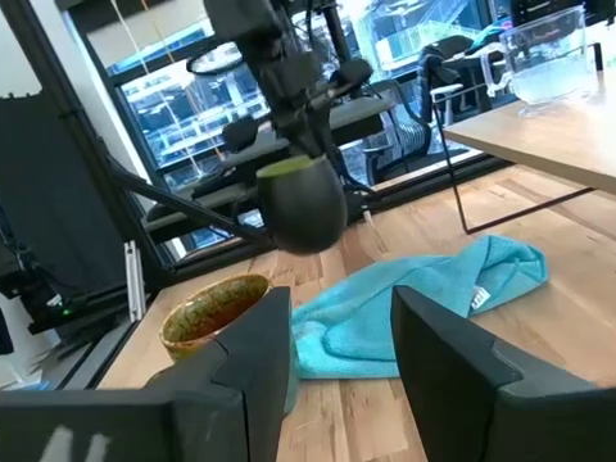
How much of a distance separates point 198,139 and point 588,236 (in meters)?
3.44

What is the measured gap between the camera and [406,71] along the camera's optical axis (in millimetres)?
3399

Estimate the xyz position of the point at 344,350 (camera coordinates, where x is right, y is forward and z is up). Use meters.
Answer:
(0.036, 0.404, -0.117)

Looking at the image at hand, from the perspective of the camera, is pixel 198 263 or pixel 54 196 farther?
pixel 54 196

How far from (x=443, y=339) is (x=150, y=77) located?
3806 millimetres

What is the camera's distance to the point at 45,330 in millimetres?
828

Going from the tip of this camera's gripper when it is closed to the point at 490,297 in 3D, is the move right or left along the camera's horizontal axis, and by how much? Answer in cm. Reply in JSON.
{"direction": "right", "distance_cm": 16.7}

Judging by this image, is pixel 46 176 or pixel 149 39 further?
pixel 149 39

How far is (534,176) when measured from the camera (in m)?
0.67

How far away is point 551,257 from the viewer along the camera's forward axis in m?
0.45

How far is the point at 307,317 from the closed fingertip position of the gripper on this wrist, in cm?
37.5

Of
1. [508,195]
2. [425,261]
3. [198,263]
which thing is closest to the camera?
[425,261]

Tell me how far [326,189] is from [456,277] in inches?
6.47

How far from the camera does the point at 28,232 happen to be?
2714 millimetres

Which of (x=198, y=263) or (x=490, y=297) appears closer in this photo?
(x=490, y=297)

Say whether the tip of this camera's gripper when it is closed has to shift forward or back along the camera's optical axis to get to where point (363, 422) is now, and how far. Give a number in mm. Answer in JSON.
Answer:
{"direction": "forward", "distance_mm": 220}

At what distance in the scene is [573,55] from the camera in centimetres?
41.7

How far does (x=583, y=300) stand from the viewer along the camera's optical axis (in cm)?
36.9

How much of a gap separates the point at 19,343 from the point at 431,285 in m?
3.02

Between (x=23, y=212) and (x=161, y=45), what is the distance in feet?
5.45

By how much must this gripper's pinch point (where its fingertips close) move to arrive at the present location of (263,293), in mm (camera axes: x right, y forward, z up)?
(-50, 268, -38)

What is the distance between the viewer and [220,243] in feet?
2.84

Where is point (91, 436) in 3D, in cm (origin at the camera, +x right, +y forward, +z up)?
(-1.8, 3.4, -1.7)

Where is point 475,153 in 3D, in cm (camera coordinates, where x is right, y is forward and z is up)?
(32.0, 79.1, 14.8)

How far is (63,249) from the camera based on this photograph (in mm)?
2850

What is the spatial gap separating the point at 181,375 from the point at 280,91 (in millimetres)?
422

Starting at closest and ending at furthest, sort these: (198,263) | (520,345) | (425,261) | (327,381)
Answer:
1. (520,345)
2. (327,381)
3. (425,261)
4. (198,263)
